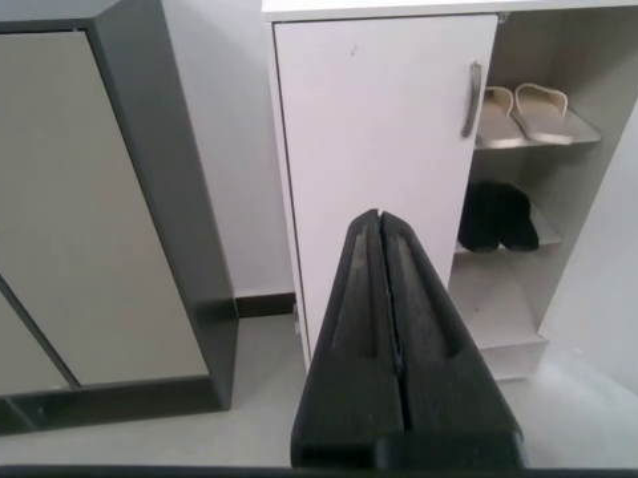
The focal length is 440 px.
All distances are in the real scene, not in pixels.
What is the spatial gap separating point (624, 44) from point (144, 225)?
71.8 centimetres

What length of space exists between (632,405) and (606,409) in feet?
0.191

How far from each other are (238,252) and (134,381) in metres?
0.328

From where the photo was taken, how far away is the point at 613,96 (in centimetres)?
61.0

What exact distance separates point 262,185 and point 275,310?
35.0 centimetres

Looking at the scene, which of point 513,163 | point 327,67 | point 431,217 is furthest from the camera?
point 513,163

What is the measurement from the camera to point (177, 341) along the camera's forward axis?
0.752 metres

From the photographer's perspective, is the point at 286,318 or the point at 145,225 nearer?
the point at 145,225

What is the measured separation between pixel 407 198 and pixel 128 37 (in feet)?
1.326

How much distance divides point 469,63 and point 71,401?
0.941 m

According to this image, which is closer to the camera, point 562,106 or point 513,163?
point 562,106

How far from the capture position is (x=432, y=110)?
0.533m

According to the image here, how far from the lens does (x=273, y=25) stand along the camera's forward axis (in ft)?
1.510

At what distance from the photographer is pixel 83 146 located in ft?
1.735

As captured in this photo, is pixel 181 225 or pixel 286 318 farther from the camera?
pixel 286 318

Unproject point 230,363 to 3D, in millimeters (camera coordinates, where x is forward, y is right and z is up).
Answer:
(955, -192, -271)

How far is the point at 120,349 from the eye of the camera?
75.3cm

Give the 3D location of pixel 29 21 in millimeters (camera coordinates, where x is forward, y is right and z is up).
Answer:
(448, -287, 216)

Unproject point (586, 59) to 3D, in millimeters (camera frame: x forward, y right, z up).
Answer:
(667, 427, 288)

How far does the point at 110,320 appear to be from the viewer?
70.9 cm

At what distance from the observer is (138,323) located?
716 millimetres

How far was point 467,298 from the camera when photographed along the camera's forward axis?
92.3 cm

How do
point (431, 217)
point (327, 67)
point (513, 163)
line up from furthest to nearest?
point (513, 163)
point (431, 217)
point (327, 67)
